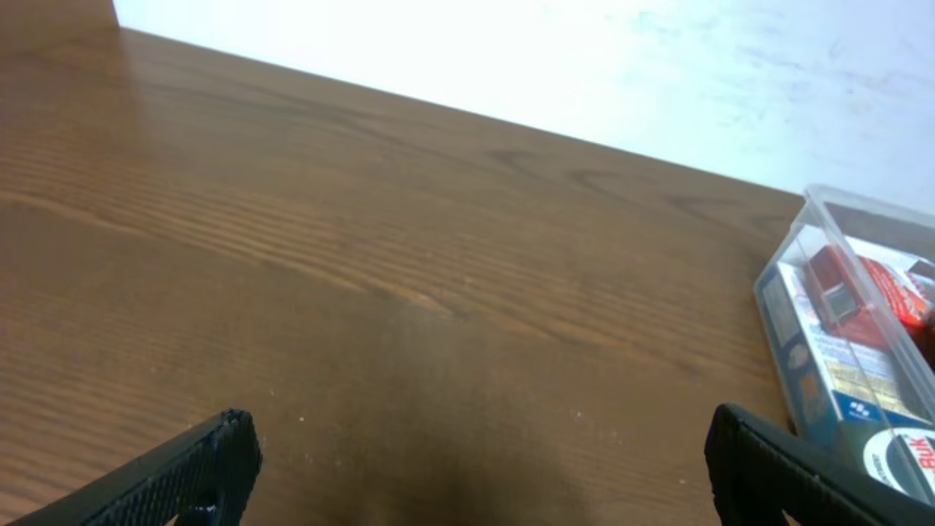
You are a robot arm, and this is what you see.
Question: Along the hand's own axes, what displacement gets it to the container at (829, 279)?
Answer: right: 257 millimeters, down: 86 millimeters and forward: 228 millimeters

